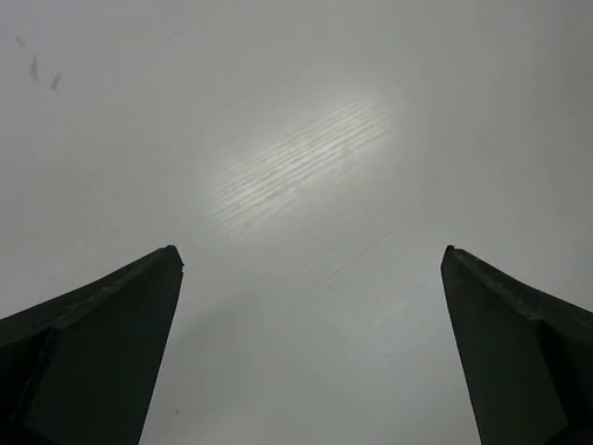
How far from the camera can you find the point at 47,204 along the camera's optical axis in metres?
0.34

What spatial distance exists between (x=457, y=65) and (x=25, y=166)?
0.38 metres

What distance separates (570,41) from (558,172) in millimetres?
150

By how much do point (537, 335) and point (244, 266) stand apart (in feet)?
1.00

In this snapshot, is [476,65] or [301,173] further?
[476,65]

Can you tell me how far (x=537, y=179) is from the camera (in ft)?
1.47

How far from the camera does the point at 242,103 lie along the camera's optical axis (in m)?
0.38

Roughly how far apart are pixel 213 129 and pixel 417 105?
190 millimetres

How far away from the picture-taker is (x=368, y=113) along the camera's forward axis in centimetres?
40.5

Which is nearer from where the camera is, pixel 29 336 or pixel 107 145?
pixel 29 336

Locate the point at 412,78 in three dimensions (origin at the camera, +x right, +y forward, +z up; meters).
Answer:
(0.110, 0.419, 0.136)

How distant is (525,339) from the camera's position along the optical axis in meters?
0.09

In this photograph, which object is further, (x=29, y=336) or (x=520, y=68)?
(x=520, y=68)

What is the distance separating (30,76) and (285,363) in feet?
0.95

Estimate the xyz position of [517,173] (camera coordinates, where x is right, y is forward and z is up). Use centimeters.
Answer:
(22.3, 44.3, 4.9)

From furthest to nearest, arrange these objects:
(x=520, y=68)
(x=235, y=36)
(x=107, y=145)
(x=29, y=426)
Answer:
(x=520, y=68) → (x=235, y=36) → (x=107, y=145) → (x=29, y=426)

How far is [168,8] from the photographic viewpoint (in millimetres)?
367

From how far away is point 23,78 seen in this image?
13.34 inches

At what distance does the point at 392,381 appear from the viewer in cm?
39.6

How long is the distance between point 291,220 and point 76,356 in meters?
0.29

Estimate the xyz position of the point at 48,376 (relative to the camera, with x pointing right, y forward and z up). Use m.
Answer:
(-0.044, 0.086, -0.027)

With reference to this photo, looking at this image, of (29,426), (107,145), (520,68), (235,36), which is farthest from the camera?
(520,68)

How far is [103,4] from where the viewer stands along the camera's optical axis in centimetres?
35.5
